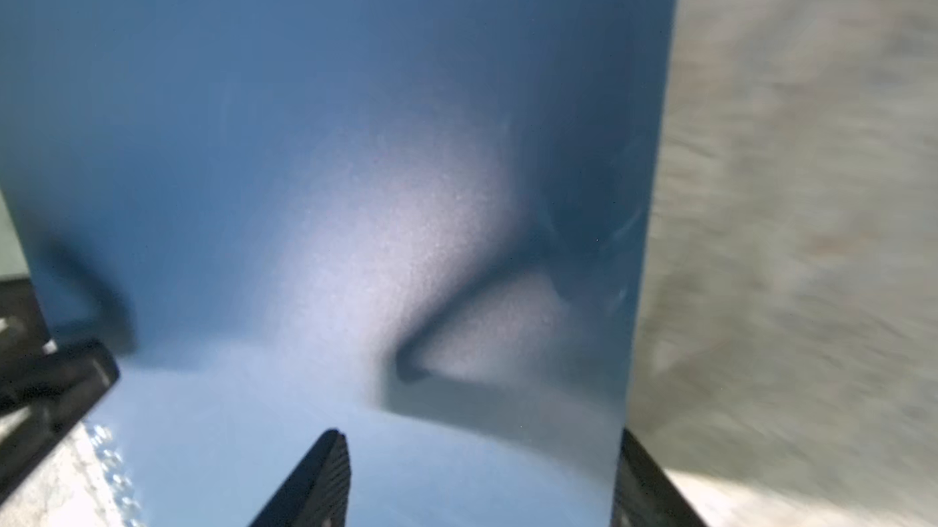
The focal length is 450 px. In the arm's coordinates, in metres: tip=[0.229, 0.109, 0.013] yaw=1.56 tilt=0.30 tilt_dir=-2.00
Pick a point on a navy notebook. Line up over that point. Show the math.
Navy notebook: pixel (310, 73)
Where the gripper would land: (478, 410)
Gap right in the picture ≈ -0.033 m
Gap up in the picture ≈ 0.073 m
Picture right, in the arm's axes = (cos(yaw), sin(yaw)) = (cos(1.56), sin(1.56)) = (0.011, 1.000)
Picture up, in the arm's axes = (-sin(yaw), cos(yaw)) = (-1.000, 0.011)
Move = gap right × picture right + gap up × picture up = -0.033 × (0.011, 1.000) + 0.073 × (-1.000, 0.011) = (-0.073, -0.032) m
New position = tip + move = (0.229, 0.109) + (-0.073, -0.032) = (0.156, 0.077) m
Length of the move = √((-0.073)² + (-0.032)²) = 0.080 m
Lined up to begin with (within 0.02 m)? 0.080 ≥ 0.02, so no
